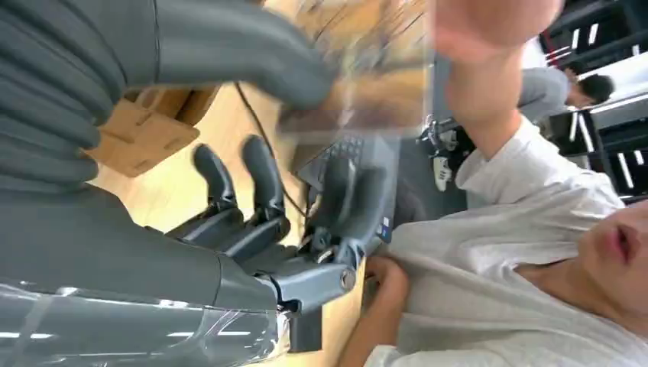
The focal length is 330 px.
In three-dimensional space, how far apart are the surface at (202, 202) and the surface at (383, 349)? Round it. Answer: The distance is about 30 cm.
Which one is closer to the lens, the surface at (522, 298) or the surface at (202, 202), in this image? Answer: The surface at (202, 202), by the look of it.
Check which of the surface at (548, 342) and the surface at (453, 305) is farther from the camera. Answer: The surface at (453, 305) is farther.
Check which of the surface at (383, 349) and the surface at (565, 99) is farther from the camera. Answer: Probably the surface at (565, 99).
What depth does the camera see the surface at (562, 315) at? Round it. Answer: I'd estimate 41 cm.
